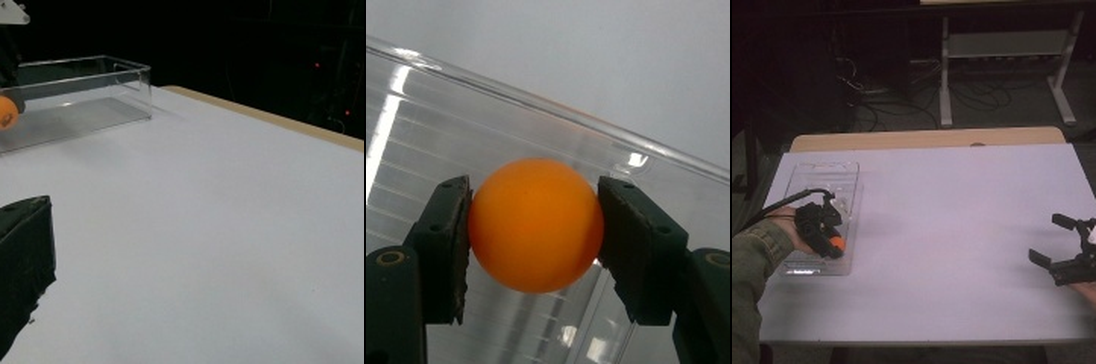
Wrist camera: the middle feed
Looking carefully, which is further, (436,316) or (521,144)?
(521,144)

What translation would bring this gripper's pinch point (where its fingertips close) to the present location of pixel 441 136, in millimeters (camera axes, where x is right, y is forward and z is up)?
(-43, 29, 27)

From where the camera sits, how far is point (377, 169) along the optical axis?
14.0 centimetres

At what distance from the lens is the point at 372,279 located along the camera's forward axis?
0.057 meters

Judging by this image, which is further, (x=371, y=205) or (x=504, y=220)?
(x=371, y=205)

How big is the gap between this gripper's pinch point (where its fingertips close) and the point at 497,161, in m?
0.041

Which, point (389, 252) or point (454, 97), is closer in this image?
point (389, 252)

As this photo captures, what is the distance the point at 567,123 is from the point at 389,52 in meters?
0.085

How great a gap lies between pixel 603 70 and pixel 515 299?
112 millimetres

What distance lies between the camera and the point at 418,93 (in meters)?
0.140

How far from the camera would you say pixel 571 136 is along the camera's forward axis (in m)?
0.151

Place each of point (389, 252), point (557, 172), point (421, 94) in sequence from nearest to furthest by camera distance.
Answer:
point (389, 252) → point (557, 172) → point (421, 94)

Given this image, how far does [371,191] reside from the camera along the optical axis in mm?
141

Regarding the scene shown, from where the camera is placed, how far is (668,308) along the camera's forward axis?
78 millimetres

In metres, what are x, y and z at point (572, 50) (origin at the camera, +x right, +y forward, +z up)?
(0.010, 0.147, 0.058)

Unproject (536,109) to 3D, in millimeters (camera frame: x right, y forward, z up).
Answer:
(-6, 148, 32)

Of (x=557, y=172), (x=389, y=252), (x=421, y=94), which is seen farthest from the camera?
(x=421, y=94)

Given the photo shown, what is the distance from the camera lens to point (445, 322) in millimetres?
71

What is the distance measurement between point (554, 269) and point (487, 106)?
0.298 ft

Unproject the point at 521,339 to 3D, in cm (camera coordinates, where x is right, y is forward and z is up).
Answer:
(-1.3, 15.6, -7.5)

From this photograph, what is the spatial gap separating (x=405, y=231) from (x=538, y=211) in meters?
0.094

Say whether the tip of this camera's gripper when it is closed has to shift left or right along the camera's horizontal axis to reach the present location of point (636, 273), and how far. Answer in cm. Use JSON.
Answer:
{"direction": "right", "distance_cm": 2.5}

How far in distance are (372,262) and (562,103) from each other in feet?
0.357

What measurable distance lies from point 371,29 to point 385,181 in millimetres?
67

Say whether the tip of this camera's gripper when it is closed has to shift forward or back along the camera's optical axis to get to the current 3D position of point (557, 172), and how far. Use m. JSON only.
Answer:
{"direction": "back", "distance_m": 0.027}

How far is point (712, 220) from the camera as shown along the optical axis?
16.4cm

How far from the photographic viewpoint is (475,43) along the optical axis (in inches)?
5.59
